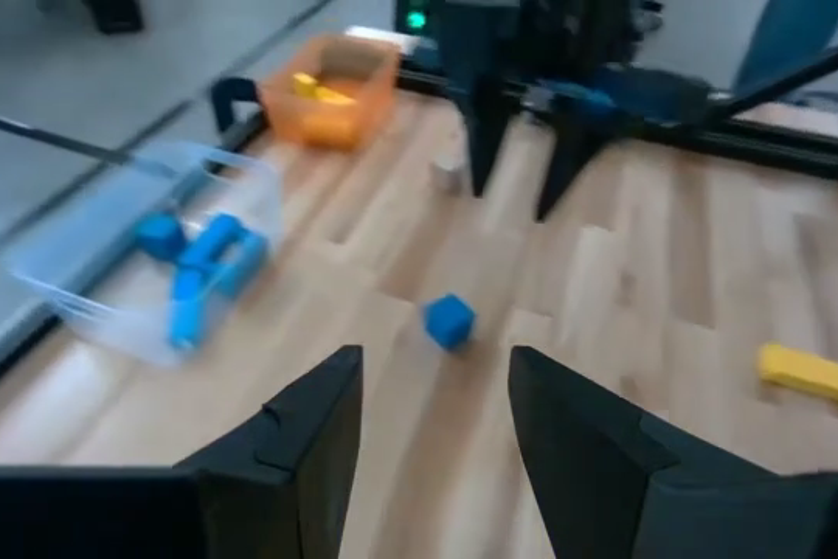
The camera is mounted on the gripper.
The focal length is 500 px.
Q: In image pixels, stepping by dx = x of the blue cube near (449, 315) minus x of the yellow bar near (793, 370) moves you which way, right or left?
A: Left.
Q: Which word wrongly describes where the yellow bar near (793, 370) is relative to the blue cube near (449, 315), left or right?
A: Left.
